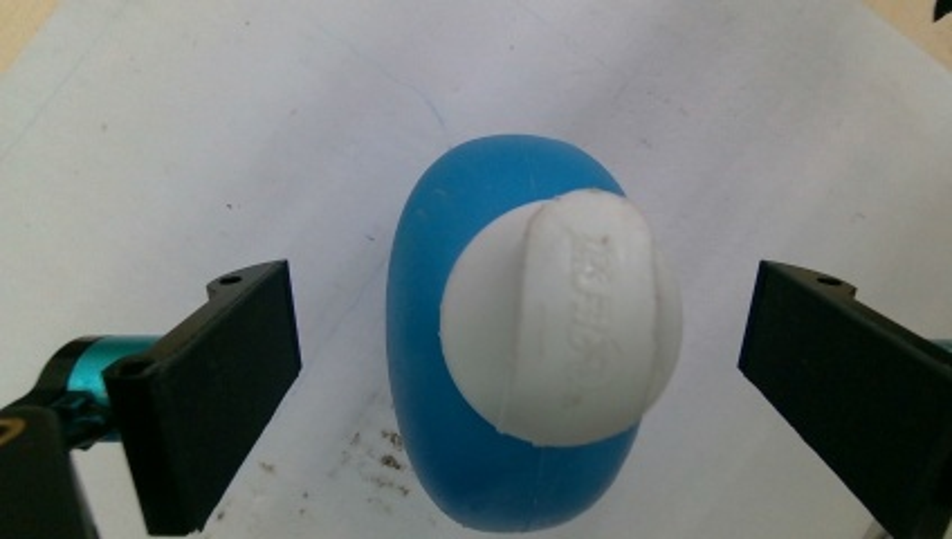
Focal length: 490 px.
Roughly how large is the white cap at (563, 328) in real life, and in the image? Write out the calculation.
Actual size: about 3.1 cm
Edges: (505, 213), (615, 432)
Apparent size = sqrt((615 - 505)^2 + (432 - 213)^2) = 245 px
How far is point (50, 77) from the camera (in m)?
0.237
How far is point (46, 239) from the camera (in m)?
0.235
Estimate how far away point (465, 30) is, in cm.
25.7
